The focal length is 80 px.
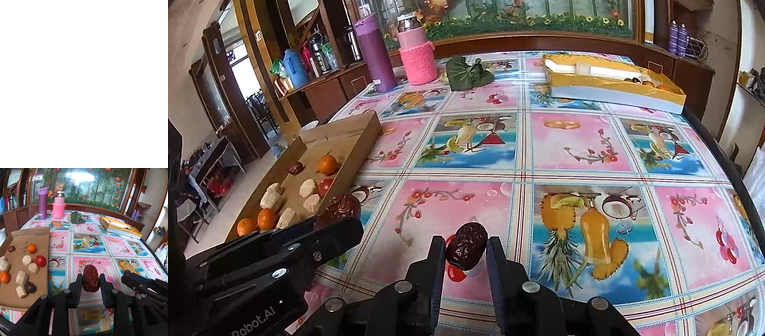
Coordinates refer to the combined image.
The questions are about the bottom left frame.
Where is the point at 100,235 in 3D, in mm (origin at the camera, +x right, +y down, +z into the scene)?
(78, -79, 375)

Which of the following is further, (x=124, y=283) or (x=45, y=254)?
(x=45, y=254)

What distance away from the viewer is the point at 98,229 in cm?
43.0

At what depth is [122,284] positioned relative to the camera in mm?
190

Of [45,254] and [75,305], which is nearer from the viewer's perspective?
[75,305]

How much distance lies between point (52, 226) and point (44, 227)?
0.336ft

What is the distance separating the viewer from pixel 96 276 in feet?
0.352

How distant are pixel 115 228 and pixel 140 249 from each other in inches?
7.54

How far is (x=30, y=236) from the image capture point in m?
0.284

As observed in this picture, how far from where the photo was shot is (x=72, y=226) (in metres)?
0.405

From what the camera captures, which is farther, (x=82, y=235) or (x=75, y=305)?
(x=82, y=235)

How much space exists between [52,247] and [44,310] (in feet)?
0.787

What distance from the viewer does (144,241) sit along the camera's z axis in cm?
44.9

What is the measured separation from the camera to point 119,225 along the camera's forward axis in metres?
0.565

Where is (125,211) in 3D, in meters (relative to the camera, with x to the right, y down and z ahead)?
(0.871, -0.890, 1.395)

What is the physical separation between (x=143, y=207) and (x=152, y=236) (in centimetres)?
63.7

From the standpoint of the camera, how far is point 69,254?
0.827ft
